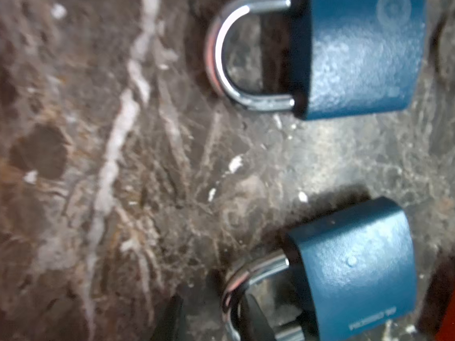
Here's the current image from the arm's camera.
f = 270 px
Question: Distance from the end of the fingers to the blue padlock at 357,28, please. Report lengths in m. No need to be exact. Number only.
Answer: 0.10

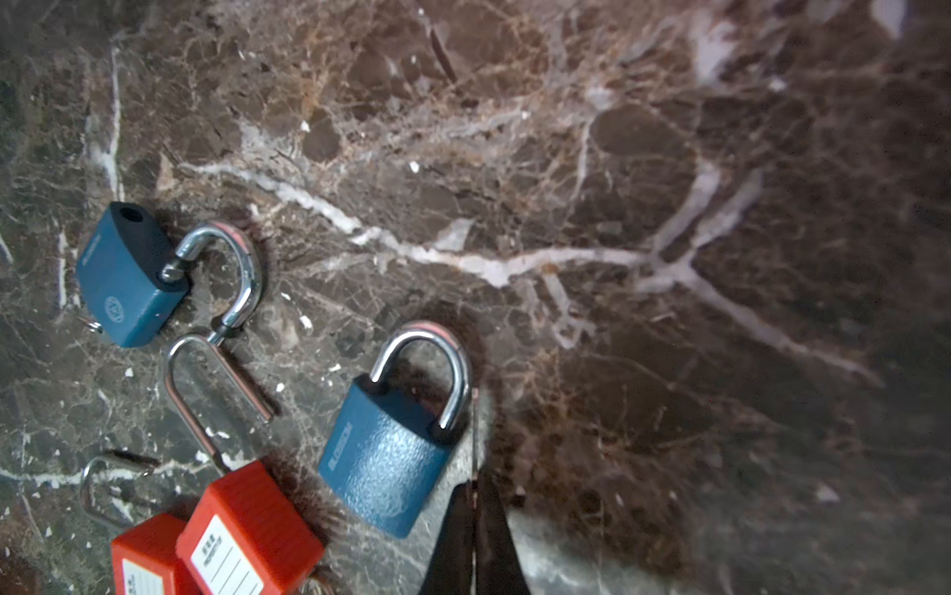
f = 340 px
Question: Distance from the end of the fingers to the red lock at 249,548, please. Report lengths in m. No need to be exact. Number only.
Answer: 0.09

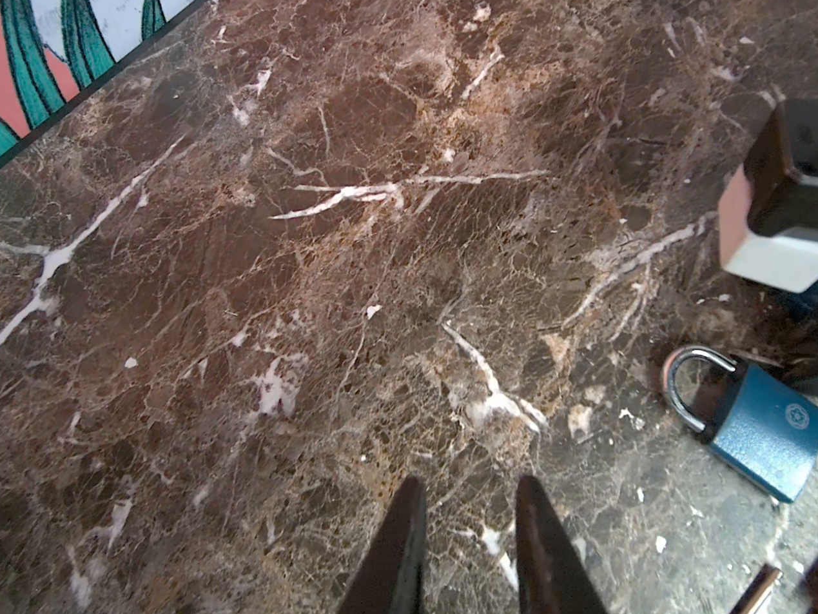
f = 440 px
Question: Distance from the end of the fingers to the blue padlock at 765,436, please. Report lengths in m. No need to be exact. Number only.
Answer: 0.17

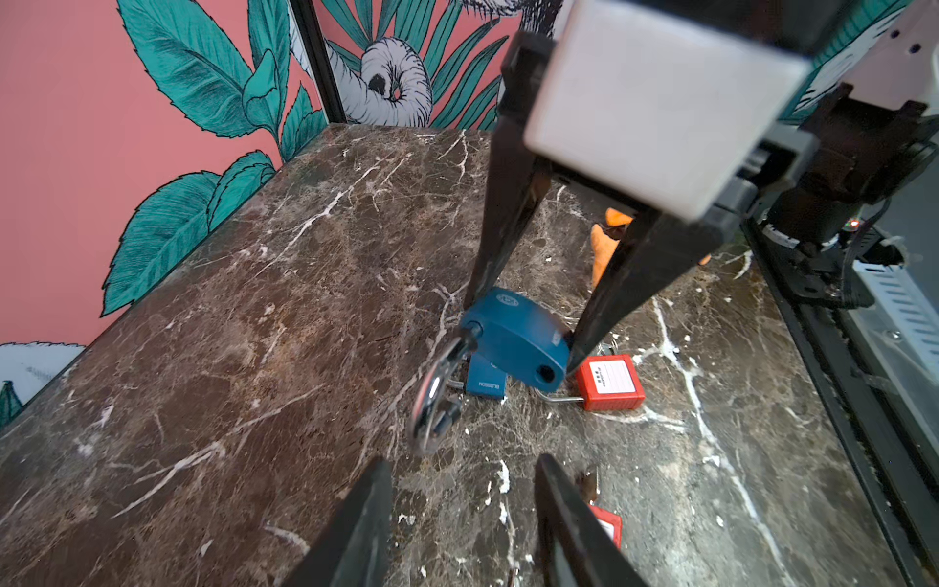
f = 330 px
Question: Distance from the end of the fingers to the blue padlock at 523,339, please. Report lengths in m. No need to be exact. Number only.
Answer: 0.05

